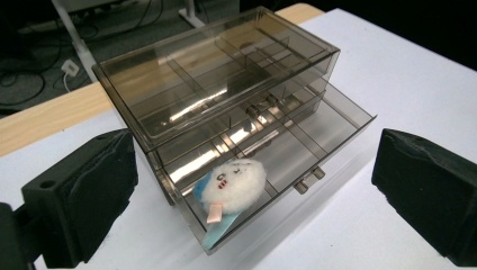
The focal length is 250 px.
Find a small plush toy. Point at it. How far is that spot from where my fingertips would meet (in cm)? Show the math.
Where the fingertips would meet: at (260, 139), depth ≈ 11.2 cm
Small plush toy: at (228, 188), depth ≈ 19.2 cm
Ahead = object depth − fingertip depth = 19.2 − 11.2 = 8.0 cm
Right of the fingertips ≈ -1.7 cm
Down from the fingertips ≈ 4.0 cm
Total distance = √(ahead² + right² + down²) = √(8.0² + (-1.7)² + 4.0²) = 9.1 cm
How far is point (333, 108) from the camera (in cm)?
30.5
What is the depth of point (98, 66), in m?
0.242
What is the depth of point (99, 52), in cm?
141.5
